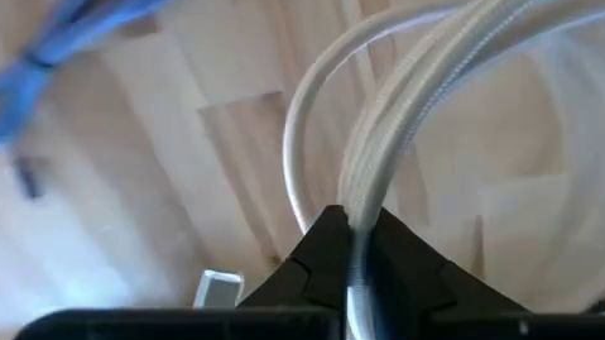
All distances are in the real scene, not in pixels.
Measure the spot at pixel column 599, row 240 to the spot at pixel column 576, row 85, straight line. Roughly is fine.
0.10m
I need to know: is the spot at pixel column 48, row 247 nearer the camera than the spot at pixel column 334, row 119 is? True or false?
False
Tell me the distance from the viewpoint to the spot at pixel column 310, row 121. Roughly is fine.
0.21m
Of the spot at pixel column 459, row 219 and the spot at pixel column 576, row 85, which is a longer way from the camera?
The spot at pixel column 459, row 219
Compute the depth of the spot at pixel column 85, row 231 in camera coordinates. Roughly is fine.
0.26m
